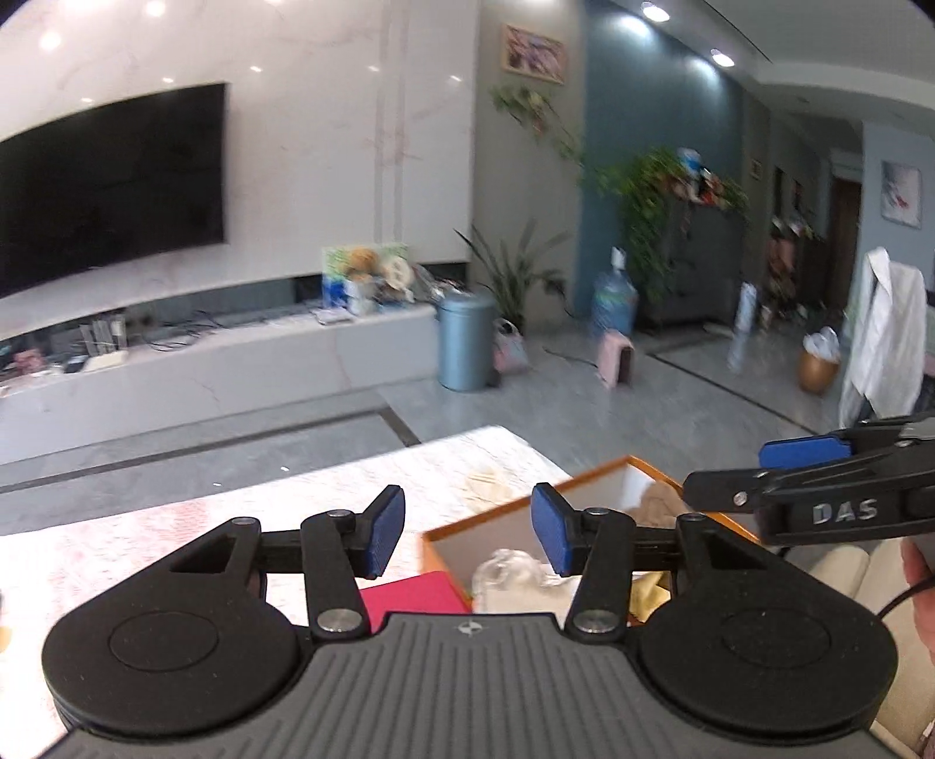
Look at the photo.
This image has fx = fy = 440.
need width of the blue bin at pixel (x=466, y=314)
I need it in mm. Approximately 228 mm.
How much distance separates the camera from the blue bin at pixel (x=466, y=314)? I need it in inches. I'd estimate 69.2 in.
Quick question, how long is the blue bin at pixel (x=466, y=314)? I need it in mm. Roughly 420 mm.
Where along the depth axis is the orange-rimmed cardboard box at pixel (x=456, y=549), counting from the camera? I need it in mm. That's 408 mm.
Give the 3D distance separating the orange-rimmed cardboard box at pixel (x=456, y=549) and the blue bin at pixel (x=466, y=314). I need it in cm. Around 142.4 cm.
